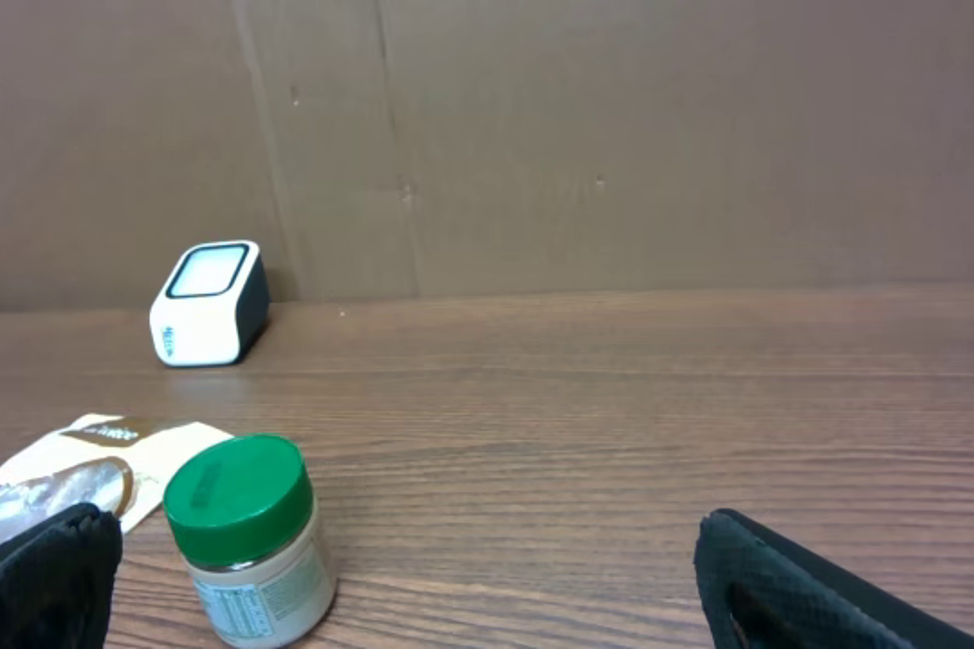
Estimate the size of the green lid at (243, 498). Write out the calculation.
True size ≈ 6.1 cm
Endpoints: (169, 524), (306, 478)
Size in pixels = √((306 − 169)² + (524 − 478)²) = 145 px
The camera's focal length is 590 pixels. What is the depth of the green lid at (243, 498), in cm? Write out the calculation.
Depth = focal length × true size / size in pixels = 590 × 6.1 / 145 = 24.8 cm
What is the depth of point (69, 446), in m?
0.46
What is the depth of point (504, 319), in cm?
58.0
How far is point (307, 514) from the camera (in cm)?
27.5
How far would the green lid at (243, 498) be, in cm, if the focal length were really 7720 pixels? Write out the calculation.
Depth = focal length × true size / size in pixels = 7720 × 6.1 / 145 = 324.8 cm
